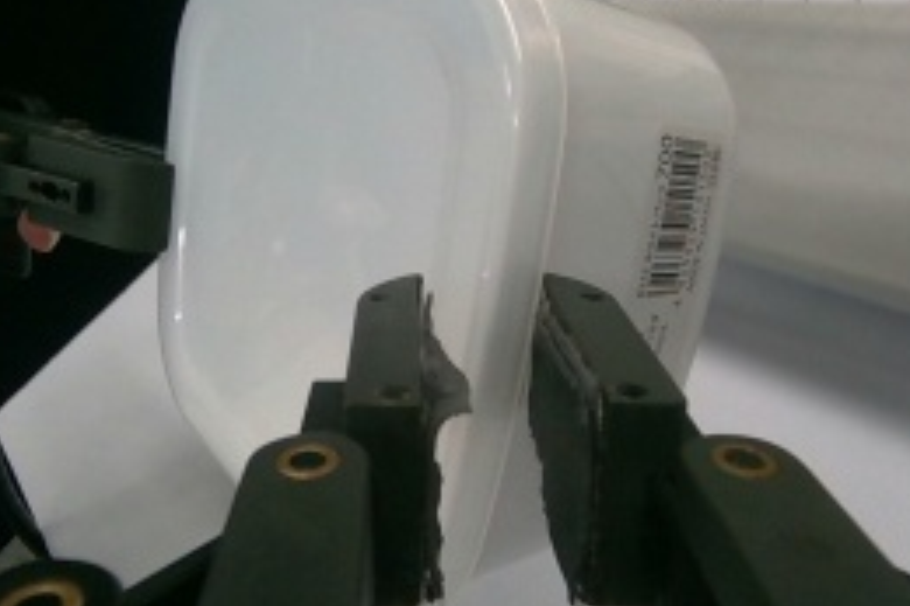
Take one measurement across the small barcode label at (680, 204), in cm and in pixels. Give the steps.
True size ≈ 3.1 cm
Edges: (667, 296), (691, 137)
Apparent size = √((691 - 667)² + (296 - 137)²) = 161 px
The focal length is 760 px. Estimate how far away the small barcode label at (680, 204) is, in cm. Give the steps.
Distance from the camera = focal length · true size / apparent size = 760 · 3.1 / 161 = 14.6 cm
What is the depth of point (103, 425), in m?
0.46
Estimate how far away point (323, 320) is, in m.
0.16
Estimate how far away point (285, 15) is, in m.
0.16
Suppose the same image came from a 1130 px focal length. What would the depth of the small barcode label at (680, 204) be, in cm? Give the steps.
Distance from the camera = focal length · true size / apparent size = 1130 · 3.1 / 161 = 21.8 cm
